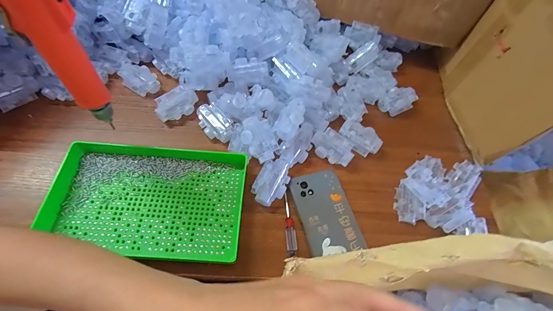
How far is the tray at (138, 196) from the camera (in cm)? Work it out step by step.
Edges: (46, 194), (241, 210)
Physical span ~ 26.4 cm
Apparent span = sqrt((241 - 46)**2 + (210 - 194)**2) = 196 px
Focal length ~ 260 px
Depth = focal length * physical span / apparent span = 260 * 26.4 / 196 = 35.0 cm
